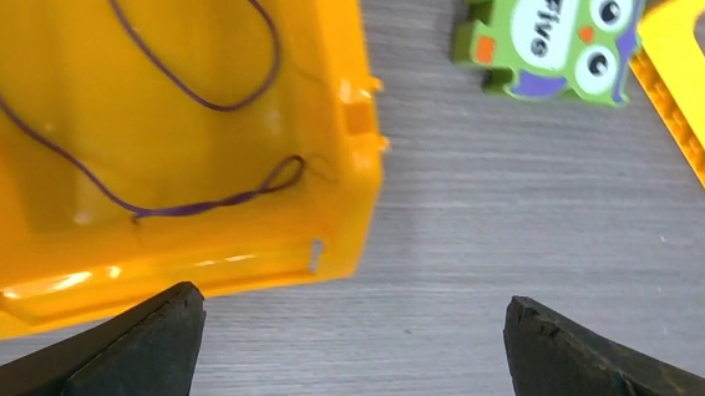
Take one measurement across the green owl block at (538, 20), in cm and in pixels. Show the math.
Actual size ≈ 6.7 cm
Opposite edges: (470, 5), (639, 43)
Size in pixels = √((639 - 470)² + (43 - 5)²) = 173 px
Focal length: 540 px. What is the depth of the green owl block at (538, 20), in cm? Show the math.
Depth = focal length · actual size / size in pixels = 540 · 6.7 / 173 = 20.9 cm
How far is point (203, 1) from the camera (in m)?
0.182
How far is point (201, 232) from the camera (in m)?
0.187
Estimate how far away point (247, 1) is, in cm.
18.5
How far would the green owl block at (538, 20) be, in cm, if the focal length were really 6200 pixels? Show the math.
Depth = focal length · actual size / size in pixels = 6200 · 6.7 / 173 = 240.1 cm
